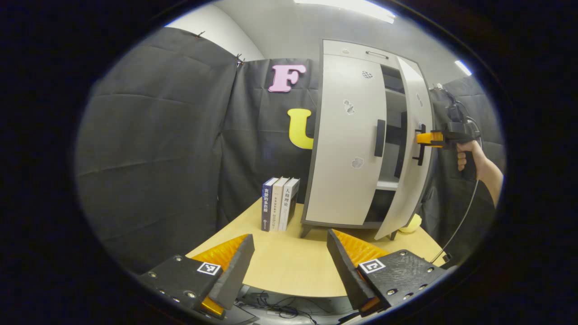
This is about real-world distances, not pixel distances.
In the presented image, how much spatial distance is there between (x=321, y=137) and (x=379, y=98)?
0.120 m

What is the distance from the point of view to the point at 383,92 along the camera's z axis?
0.534 feet

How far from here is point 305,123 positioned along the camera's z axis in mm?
402

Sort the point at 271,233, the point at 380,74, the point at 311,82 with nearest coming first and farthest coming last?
the point at 380,74 → the point at 271,233 → the point at 311,82

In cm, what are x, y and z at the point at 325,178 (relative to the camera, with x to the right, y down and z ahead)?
(5.3, 2.3, 20.4)

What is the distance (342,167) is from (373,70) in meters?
0.199

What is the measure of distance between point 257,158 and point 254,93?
0.237 metres

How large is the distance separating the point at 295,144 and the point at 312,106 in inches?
5.55

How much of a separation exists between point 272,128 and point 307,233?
327mm

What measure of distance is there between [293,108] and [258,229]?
1.220 feet

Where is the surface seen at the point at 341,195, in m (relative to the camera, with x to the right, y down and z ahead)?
(0.080, 0.053, 0.203)

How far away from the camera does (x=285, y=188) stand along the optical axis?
0.246 meters

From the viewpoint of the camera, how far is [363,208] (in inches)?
7.82

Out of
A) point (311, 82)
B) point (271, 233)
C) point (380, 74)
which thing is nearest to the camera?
point (380, 74)

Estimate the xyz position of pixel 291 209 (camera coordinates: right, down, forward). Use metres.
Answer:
(0.004, 0.101, 0.268)

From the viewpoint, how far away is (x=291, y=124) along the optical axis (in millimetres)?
405

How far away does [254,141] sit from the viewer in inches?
16.41

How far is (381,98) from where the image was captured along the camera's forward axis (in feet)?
0.545

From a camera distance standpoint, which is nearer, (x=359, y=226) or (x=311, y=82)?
(x=359, y=226)

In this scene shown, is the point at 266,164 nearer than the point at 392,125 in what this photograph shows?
No

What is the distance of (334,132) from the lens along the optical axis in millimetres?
192

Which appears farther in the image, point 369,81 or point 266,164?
point 266,164

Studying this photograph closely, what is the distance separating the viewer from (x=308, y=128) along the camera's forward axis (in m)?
0.404
